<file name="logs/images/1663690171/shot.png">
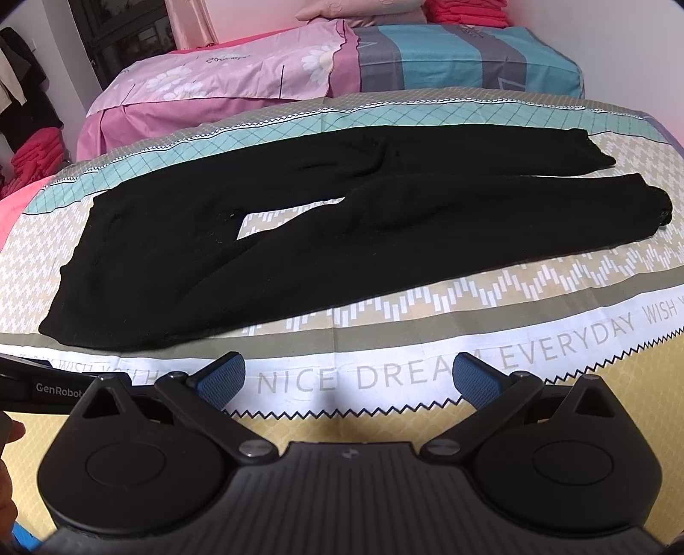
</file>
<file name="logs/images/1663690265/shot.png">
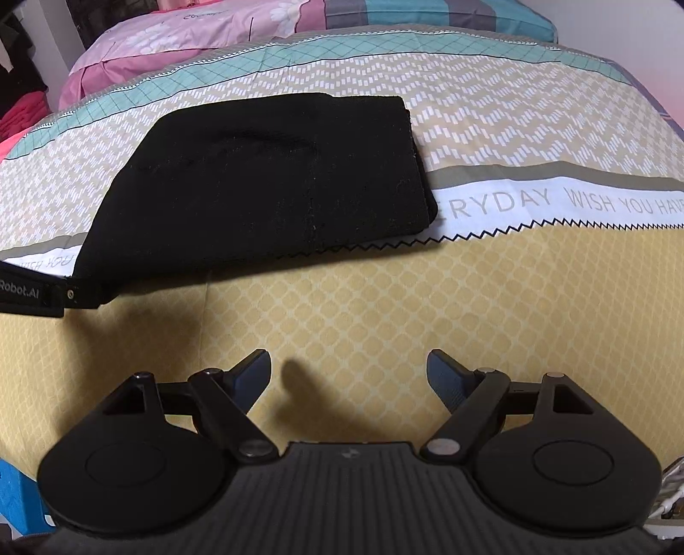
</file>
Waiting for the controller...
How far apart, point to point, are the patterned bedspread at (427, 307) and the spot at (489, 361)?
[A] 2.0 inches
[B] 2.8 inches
A
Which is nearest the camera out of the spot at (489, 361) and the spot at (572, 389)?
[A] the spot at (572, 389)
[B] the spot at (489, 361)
A
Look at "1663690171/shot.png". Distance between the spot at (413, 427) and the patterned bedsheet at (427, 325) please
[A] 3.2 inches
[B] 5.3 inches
A
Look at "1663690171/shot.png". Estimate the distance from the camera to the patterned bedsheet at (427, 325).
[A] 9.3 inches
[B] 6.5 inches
A
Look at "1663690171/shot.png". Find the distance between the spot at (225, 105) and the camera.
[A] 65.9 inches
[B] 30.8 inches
B
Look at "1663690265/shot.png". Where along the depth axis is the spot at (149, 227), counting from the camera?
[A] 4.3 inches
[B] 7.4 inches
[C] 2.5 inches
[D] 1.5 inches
B
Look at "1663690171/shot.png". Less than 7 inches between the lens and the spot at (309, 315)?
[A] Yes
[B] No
B
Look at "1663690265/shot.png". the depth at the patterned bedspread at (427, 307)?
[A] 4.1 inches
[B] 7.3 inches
B
